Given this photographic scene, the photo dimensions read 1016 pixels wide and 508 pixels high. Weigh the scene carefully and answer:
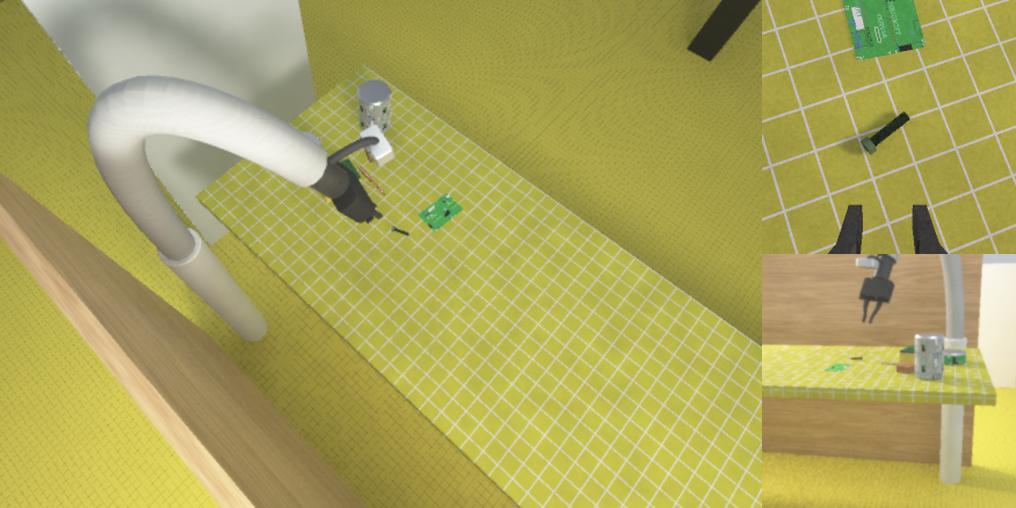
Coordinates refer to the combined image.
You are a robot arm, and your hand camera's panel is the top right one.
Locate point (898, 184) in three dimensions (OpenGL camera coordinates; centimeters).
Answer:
(0.6, -4.0, -27.7)

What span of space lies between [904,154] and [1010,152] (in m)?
0.079

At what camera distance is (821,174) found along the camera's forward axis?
27.3 centimetres

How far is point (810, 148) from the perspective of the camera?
0.274m

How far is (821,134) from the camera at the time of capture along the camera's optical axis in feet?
0.907

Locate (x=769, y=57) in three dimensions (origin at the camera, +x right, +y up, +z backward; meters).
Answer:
(-0.088, 0.051, -0.281)

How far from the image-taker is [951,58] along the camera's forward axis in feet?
0.966

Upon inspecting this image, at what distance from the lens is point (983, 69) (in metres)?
0.296

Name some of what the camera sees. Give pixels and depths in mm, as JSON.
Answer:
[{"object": "card", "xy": [878, 4], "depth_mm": 294}, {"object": "bolt", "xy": [884, 132], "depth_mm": 271}]

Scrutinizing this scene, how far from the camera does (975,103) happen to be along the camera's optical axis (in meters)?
0.291

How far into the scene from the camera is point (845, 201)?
0.891 ft

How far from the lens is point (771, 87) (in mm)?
278
